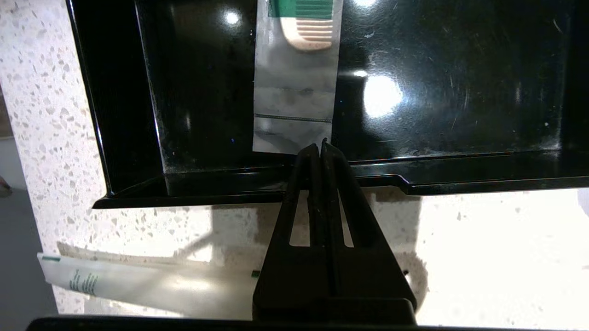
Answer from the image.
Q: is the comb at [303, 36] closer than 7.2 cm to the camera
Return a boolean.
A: False
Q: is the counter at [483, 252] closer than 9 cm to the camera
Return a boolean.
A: False
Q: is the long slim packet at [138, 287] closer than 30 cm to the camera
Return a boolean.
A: True
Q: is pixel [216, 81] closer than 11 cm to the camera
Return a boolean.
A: False
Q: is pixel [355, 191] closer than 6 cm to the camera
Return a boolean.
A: False
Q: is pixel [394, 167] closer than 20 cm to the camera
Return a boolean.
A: True
